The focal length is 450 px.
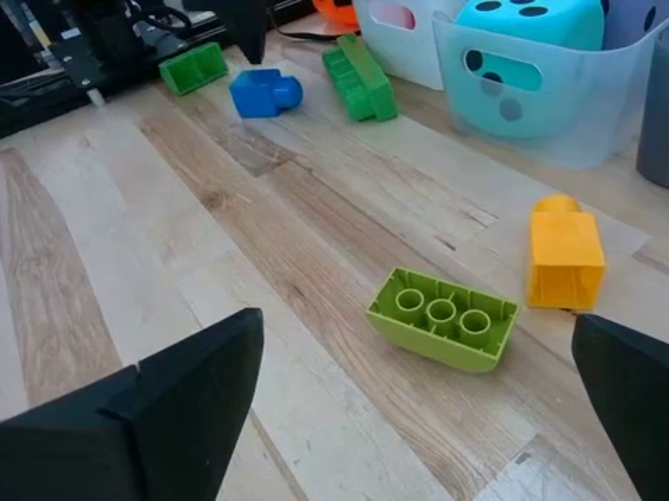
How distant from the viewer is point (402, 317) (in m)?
0.210

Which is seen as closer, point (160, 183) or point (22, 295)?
point (22, 295)

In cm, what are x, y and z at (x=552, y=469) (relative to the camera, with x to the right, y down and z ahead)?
(8.4, 8.5, 16.6)

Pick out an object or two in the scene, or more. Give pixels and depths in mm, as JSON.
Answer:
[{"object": "green brick", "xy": [443, 319], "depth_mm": 209}, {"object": "yellow brick", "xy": [566, 253], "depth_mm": 199}]

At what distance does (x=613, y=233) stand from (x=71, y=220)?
37.7 centimetres

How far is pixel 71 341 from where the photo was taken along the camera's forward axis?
0.274 meters

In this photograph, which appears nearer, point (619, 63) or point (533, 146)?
point (619, 63)

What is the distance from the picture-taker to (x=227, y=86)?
19.36 inches

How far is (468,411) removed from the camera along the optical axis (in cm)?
19.0

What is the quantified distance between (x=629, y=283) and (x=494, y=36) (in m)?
0.163

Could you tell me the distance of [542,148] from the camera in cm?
29.2

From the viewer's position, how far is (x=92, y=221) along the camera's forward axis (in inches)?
14.11

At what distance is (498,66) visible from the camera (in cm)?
27.7

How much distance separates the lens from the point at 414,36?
1.228 ft

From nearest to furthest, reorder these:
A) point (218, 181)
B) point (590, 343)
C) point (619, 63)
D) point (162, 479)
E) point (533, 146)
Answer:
point (162, 479) < point (590, 343) < point (619, 63) < point (533, 146) < point (218, 181)

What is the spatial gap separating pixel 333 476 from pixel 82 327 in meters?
0.181

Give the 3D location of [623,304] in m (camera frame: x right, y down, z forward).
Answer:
(0.141, 0.026, 0.208)

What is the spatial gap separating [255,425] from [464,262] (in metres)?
0.137
